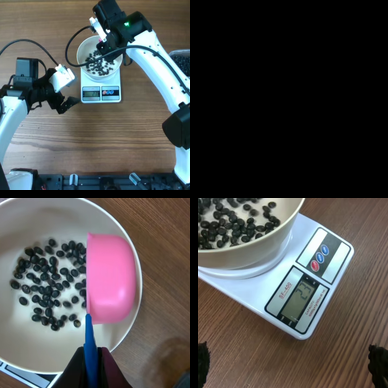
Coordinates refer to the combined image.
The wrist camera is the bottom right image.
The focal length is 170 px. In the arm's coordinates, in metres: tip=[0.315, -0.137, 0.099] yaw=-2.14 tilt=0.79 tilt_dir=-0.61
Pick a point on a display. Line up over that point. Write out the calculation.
Display: pixel (302, 298)
Spot straight below the gripper: (286, 353)
Offset right in the picture: about 0.017 m
Offset up in the picture: about 0.064 m
Picture right, in the arm's axes = (cos(yaw), sin(yaw)) = (cos(-2.14), sin(-2.14)) = (-0.539, -0.842)
Picture up, in the arm's axes = (-sin(yaw), cos(yaw)) = (0.842, -0.539)
Move = offset right * picture right + offset up * picture up = 0.017 * (-0.539, -0.842) + 0.064 * (0.842, -0.539) = (0.045, -0.049) m
New position = tip + move = (0.315, -0.137) + (0.045, -0.049) = (0.360, -0.186) m
Length of the move = sqrt(0.045^2 + (-0.049)^2) = 0.067 m
Lined up before moving (within 0.02 m)? 0.067 >= 0.02, so no
